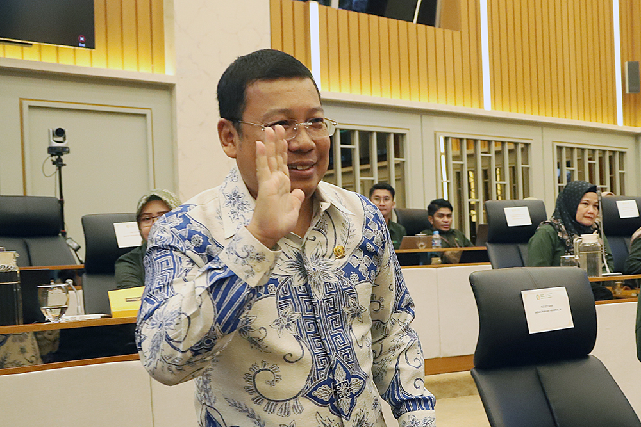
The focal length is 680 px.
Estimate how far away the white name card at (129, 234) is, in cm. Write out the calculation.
Endpoints: (115, 234), (140, 234)
Actual span ≈ 13.1 cm
Span in pixels = 140 - 115 = 25 px
Depth = focal length · actual span / span in pixels = 680 · 13.1 / 25 = 356.3 cm
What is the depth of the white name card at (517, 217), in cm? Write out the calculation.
Endpoints: (505, 216), (530, 216)
Actual span ≈ 16.9 cm
Span in pixels = 530 - 505 = 25 px
Depth = focal length · actual span / span in pixels = 680 · 16.9 / 25 = 459.7 cm
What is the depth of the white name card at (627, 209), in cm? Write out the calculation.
Endpoints: (617, 209), (638, 209)
Actual span ≈ 14.8 cm
Span in pixels = 638 - 617 = 21 px
Depth = focal length · actual span / span in pixels = 680 · 14.8 / 21 = 479.2 cm
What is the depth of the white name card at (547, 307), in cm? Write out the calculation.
Endpoints: (525, 312), (569, 305)
Actual span ≈ 13.2 cm
Span in pixels = √((569 - 525)² + (312 - 305)²) = 45 px
Depth = focal length · actual span / span in pixels = 680 · 13.2 / 45 = 199.5 cm
